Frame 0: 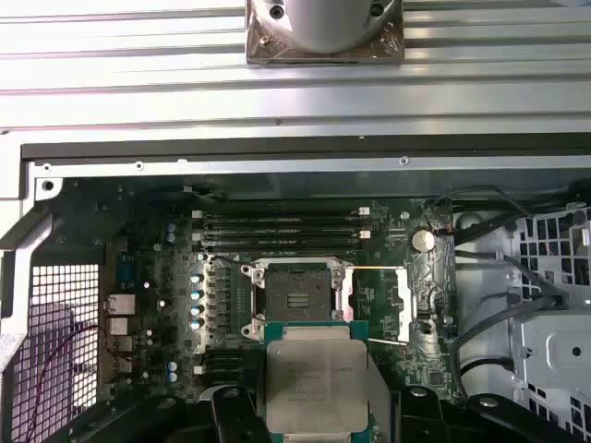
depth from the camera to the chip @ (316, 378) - 156 mm
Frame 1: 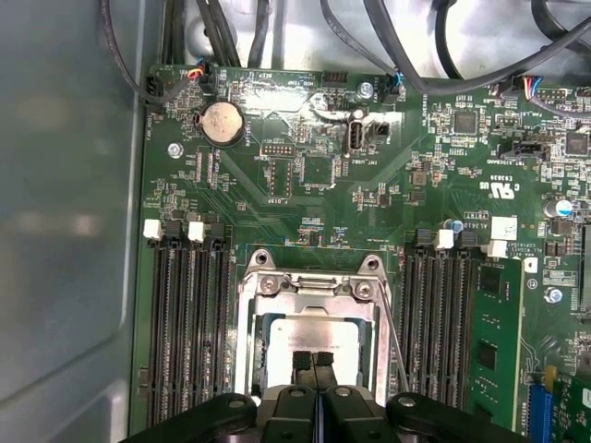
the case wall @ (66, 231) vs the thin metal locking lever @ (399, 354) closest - the case wall
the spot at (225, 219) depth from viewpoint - 185 mm
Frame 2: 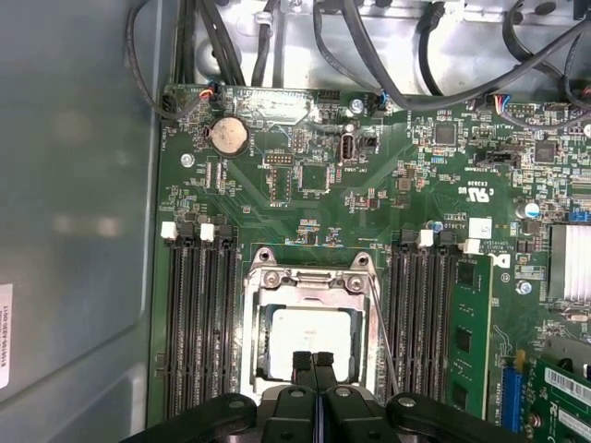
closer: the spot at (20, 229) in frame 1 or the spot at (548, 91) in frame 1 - the spot at (20, 229) in frame 1
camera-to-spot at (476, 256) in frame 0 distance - 344 mm
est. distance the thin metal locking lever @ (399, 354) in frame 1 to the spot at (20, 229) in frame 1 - 166 mm
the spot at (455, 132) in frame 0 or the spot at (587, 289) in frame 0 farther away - the spot at (455, 132) in frame 0
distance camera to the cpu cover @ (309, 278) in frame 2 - 201 mm
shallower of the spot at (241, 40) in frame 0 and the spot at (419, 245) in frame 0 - the spot at (419, 245) in frame 0
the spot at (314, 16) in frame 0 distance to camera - 318 mm
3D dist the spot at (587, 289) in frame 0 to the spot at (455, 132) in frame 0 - 175 mm
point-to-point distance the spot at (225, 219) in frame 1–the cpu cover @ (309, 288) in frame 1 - 54 mm
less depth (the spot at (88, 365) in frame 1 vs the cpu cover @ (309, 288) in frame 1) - the spot at (88, 365) in frame 1
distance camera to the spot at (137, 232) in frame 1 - 183 mm
